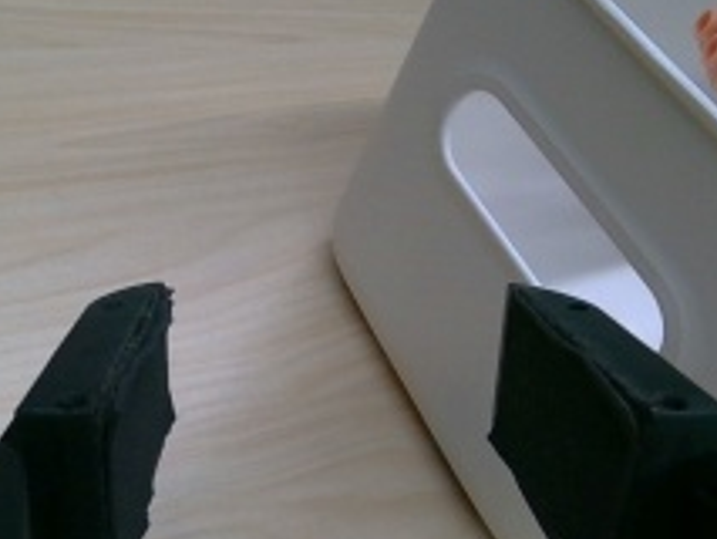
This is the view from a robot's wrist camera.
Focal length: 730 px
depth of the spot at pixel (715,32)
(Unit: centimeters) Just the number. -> 23.0
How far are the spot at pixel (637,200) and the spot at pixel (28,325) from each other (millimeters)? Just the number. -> 181
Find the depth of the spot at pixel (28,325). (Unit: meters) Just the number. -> 0.227
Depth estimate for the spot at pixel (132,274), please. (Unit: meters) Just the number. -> 0.255
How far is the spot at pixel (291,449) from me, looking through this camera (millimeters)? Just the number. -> 236
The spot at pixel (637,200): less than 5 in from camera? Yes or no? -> no
